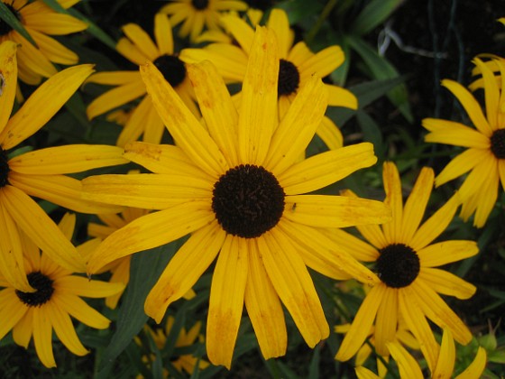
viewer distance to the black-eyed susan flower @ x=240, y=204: 0.18 meters.
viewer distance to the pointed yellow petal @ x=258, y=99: 0.19 meters.
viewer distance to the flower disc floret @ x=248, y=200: 0.18 meters.
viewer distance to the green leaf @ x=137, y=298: 0.20 meters.
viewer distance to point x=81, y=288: 0.23 meters.
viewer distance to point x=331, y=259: 0.19 meters.
